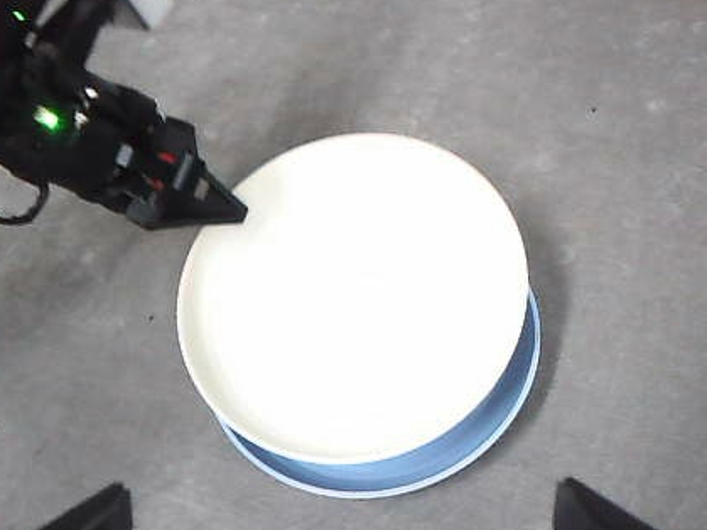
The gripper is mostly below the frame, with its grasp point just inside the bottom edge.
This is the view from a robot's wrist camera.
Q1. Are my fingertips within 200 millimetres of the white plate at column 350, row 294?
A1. no

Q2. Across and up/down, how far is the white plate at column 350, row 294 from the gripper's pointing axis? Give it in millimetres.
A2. 4 millimetres to the right, then 69 millimetres down

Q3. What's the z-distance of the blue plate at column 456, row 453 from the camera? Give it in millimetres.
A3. 408 millimetres

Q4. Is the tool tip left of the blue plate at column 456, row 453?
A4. yes

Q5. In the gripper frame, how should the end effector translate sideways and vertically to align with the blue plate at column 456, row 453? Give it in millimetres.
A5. 61 millimetres to the right, then 141 millimetres down

